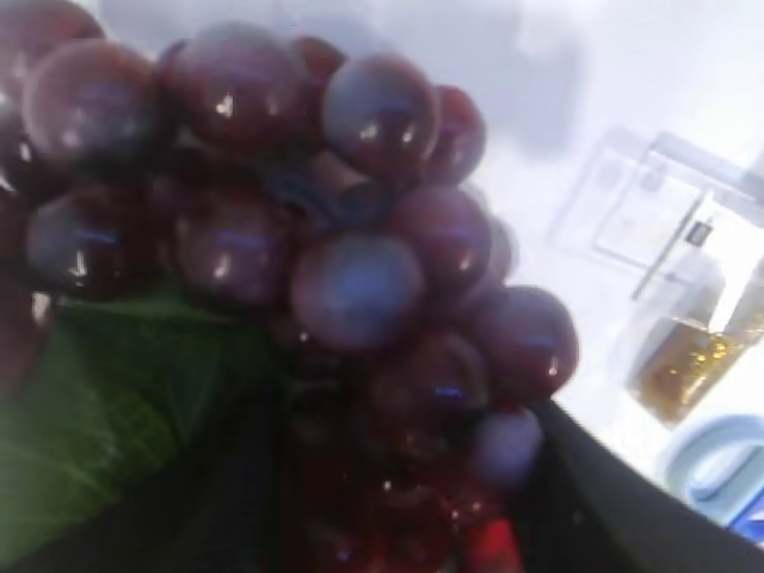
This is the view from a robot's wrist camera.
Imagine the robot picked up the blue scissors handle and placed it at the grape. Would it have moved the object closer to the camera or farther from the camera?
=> closer
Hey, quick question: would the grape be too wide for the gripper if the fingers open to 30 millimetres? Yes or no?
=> no
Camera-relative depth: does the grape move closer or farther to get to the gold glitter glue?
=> farther
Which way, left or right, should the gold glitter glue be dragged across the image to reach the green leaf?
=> left
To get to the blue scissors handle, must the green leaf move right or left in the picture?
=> right
